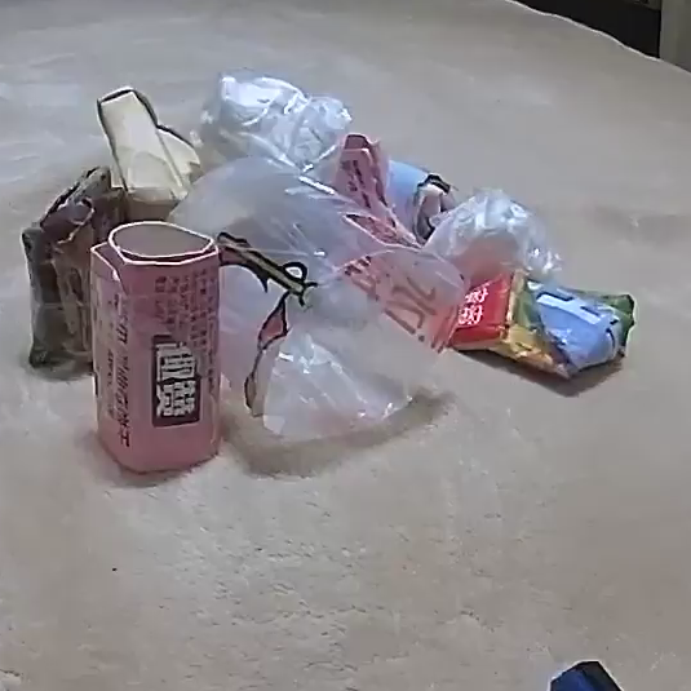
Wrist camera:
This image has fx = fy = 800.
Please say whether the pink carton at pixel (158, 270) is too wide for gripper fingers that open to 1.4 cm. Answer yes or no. yes
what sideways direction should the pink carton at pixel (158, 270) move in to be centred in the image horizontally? right
